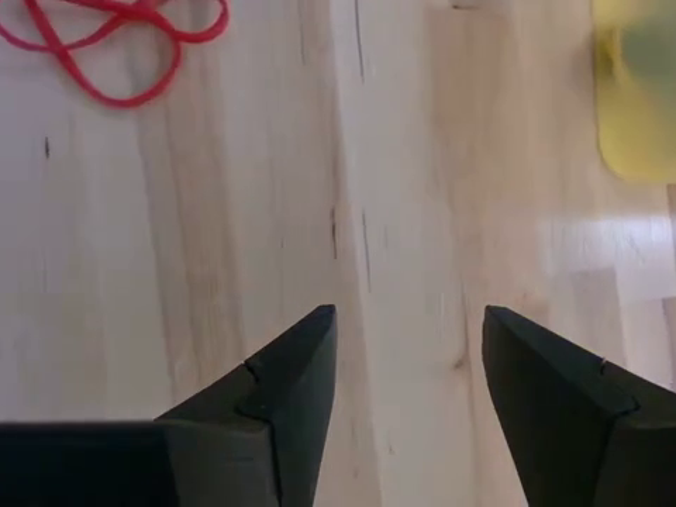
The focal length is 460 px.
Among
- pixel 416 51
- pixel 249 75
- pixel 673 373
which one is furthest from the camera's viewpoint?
pixel 673 373

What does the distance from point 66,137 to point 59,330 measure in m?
0.060

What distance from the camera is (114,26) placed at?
6.12 inches

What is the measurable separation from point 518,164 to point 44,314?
0.188 metres

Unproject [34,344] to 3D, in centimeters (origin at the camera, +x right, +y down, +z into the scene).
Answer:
(-9.1, 2.7, 14.5)

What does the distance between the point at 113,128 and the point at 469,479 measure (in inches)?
7.34

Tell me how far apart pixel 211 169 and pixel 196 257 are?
0.101ft

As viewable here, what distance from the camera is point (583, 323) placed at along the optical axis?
0.206m

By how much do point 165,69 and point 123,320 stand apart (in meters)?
0.085

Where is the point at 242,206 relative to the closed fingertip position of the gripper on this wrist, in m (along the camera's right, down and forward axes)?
(-0.052, -0.035, 0.057)

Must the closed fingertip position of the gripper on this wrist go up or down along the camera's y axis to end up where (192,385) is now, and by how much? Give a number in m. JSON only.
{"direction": "down", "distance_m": 0.025}

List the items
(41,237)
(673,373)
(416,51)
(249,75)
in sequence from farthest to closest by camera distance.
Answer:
(673,373) > (416,51) > (249,75) > (41,237)

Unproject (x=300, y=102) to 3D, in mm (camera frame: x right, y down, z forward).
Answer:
(-13, -57, 173)

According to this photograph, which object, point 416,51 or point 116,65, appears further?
point 416,51

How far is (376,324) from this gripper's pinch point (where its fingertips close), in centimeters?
7.0

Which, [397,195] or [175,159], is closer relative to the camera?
[175,159]

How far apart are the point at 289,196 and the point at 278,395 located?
11.2 cm

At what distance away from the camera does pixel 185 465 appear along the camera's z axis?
0.038 m

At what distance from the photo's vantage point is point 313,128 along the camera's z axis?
174 millimetres

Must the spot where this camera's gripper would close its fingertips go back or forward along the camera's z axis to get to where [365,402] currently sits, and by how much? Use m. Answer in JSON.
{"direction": "forward", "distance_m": 0.066}

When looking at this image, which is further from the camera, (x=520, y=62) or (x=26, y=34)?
(x=520, y=62)

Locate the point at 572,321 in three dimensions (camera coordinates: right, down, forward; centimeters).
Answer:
(10.9, 3.2, 20.4)

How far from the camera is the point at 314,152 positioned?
0.174m

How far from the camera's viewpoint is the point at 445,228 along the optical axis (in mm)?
188

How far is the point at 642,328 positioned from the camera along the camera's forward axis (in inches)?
8.53

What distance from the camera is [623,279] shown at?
8.45 inches

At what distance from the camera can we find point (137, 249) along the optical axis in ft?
0.506
